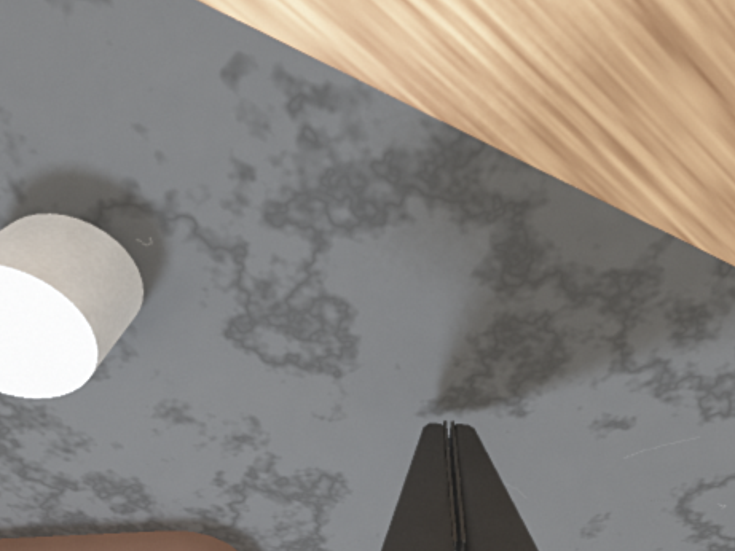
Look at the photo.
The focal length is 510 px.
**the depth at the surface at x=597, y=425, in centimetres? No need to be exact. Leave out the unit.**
11

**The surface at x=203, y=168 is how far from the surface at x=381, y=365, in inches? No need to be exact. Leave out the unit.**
2

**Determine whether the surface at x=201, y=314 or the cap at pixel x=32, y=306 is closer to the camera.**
cap at pixel x=32, y=306

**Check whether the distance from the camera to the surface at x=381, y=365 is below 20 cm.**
Yes

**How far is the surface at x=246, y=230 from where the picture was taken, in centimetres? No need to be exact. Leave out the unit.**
9

